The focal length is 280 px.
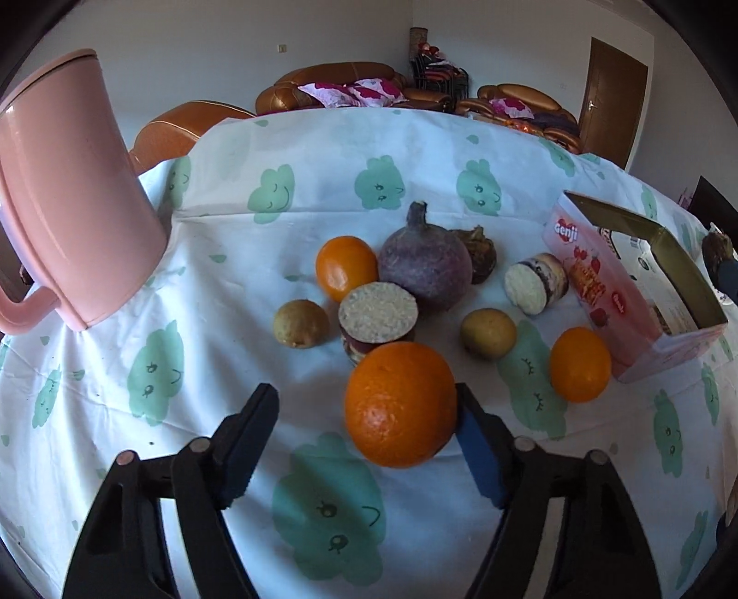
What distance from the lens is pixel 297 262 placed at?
7.19 inches

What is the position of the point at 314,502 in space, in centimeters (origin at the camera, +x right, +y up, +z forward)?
(-1.8, -7.4, 9.3)

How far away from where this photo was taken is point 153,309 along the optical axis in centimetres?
15.7

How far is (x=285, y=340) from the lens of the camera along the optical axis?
0.130 metres

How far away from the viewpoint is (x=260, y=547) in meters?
0.076

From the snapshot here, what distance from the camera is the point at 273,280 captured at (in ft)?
0.563

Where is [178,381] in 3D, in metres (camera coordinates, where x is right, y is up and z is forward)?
(-0.096, -0.035, 0.123)

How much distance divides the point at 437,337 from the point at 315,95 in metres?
2.432

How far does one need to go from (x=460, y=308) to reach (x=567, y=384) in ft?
0.250

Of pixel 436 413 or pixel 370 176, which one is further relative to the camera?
pixel 370 176

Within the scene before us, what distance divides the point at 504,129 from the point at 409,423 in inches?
11.96

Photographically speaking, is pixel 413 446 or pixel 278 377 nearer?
pixel 413 446

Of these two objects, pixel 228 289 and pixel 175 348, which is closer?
pixel 175 348

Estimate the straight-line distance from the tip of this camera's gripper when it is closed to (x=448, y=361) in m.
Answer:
0.046

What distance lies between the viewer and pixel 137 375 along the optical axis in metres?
0.123

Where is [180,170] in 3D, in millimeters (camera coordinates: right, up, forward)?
(-185, 148, 218)

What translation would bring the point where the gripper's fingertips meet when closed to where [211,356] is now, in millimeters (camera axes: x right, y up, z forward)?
(-77, 13, 0)

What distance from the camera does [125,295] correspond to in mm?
170

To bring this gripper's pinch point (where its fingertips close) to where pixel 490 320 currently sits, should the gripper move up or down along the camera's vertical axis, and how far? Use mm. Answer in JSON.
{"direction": "up", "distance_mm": 32}

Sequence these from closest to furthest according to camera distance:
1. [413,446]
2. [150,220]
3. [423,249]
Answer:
[413,446]
[423,249]
[150,220]

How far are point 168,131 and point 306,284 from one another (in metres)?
1.199

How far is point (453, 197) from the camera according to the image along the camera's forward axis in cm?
22.8

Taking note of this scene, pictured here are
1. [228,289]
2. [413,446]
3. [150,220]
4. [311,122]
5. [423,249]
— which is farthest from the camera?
[311,122]

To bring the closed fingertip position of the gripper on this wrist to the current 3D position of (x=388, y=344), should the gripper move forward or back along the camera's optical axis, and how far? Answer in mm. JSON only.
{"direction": "back", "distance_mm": 29}

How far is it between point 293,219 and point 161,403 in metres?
0.167

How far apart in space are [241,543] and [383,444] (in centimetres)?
7.3

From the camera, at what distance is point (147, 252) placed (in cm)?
18.5
